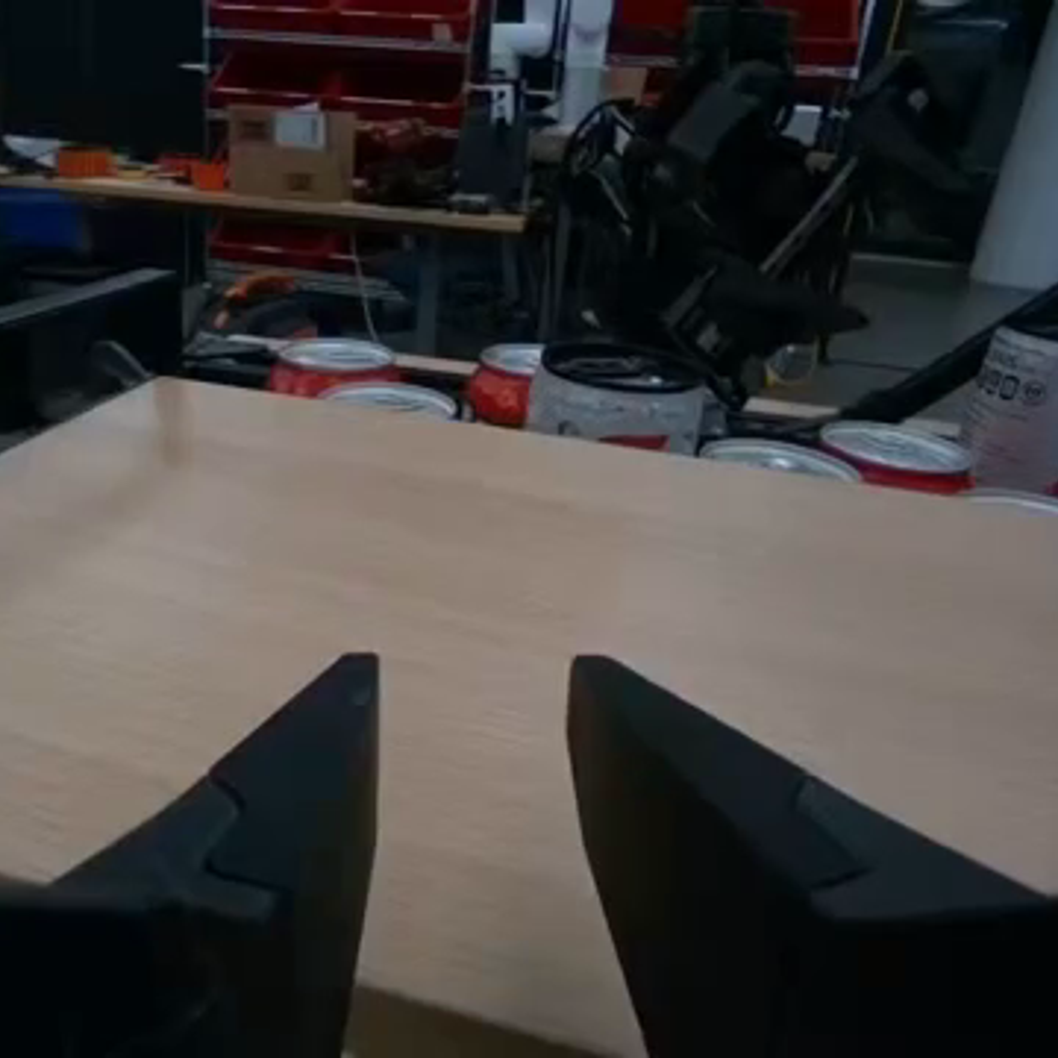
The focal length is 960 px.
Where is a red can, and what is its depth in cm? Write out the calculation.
Position in the image: (324, 362)
Edge pixels: (274, 367), (395, 367)
Size in pixels = 395 − 274 = 121 px
Actual size ≈ 5.3 cm
Distance = focal length × actual size / size in pixels = 960 × 5.3 / 121 = 42.0 cm
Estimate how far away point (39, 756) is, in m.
0.132
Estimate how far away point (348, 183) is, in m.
2.771
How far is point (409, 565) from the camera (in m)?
0.195
